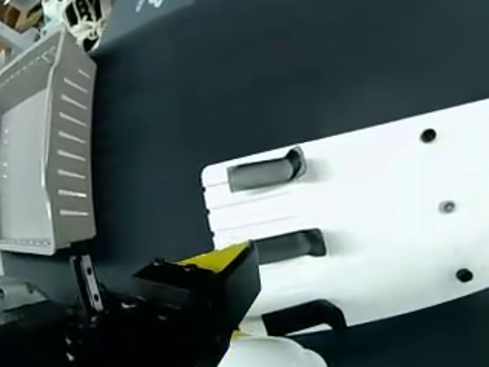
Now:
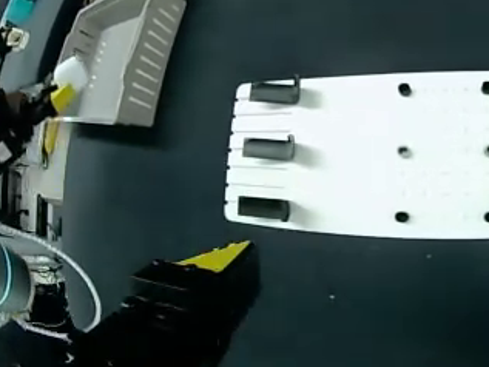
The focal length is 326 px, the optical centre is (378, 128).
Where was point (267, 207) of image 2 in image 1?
[301, 316]
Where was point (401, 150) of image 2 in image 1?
[445, 206]
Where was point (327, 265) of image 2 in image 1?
[391, 350]
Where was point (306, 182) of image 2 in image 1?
[340, 273]
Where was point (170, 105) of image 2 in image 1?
[111, 204]
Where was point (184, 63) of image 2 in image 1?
[113, 148]
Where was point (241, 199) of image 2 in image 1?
[266, 318]
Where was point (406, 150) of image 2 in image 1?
[450, 204]
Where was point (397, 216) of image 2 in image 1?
[458, 276]
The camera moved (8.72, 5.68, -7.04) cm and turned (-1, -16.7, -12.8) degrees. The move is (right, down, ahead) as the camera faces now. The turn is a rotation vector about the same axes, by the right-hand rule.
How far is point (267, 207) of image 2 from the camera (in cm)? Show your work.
In image 1: (301, 316)
Lens distortion: too large to triangulate
Depth by eye ≈ 30.1 cm
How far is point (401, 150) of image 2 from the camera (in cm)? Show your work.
In image 1: (445, 206)
Lens distortion: small
Without the rotation = (445, 206) rotated by (1, 16.7, 12.8) degrees = (531, 233)
Shift in x = 531 - 401 = 130 px
Pixels from centre = 531 - 378 = 153 px
Depth = (focal length × move right - pixels from centre × move ahead) / shift = (326 × 8.72 - 153 × (-7.04)) / 130 = (2842.72 - (-1077.12)) / 130 = 3919.84 / 130 = 30.2 cm
